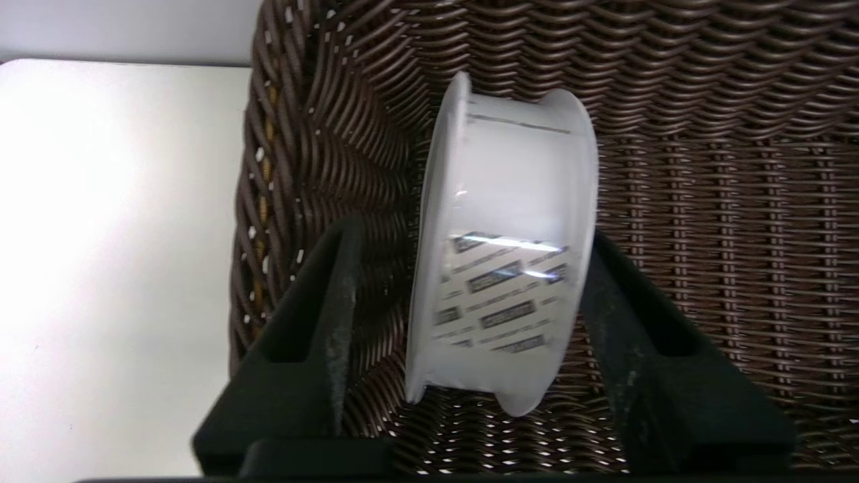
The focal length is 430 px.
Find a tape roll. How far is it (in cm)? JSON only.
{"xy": [508, 202], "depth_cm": 10.5}
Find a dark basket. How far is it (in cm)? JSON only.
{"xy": [714, 81], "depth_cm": 17.8}
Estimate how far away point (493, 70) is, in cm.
18.0
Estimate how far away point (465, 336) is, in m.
0.110
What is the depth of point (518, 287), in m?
0.105
